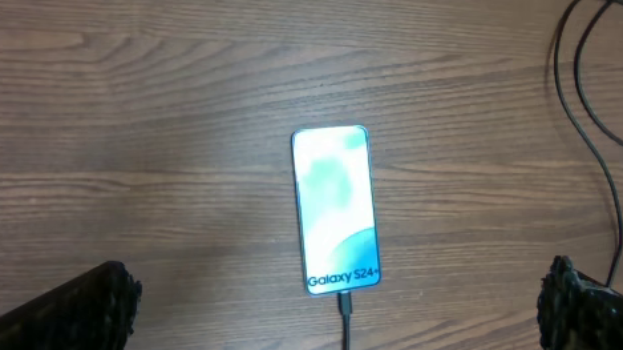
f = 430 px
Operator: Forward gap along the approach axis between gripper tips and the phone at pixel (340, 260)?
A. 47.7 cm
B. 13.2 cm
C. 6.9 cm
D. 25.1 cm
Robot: D
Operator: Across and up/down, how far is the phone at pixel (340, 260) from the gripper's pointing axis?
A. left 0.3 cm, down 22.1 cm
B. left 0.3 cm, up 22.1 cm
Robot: A
